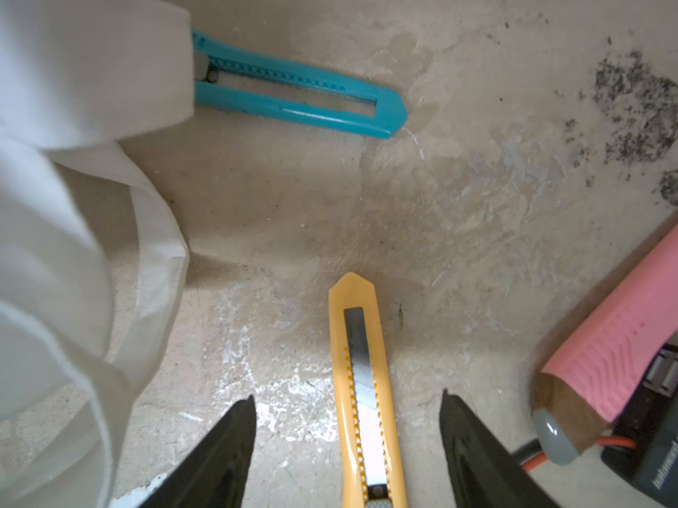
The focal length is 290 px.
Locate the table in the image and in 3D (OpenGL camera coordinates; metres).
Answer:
(470, 220), at (0.071, 0.017, -0.152)

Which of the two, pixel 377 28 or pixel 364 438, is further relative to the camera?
pixel 377 28

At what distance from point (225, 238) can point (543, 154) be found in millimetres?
177

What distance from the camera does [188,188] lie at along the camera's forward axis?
157 millimetres

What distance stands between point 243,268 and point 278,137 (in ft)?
0.226

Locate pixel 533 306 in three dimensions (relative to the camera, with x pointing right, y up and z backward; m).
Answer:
(0.104, -0.026, -0.150)

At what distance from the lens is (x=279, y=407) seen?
0.503ft

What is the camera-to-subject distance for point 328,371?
0.501ft

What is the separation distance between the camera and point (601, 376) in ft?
0.436

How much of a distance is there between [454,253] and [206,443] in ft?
0.431

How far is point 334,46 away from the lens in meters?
0.156

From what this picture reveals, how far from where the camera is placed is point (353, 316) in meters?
0.141

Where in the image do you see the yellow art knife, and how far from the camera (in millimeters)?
[359, 334], 140 millimeters

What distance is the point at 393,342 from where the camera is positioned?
15.2 centimetres

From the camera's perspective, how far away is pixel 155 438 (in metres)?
0.155

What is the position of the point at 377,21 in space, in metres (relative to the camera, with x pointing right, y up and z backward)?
(0.021, 0.119, -0.156)

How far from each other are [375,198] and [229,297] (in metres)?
0.093
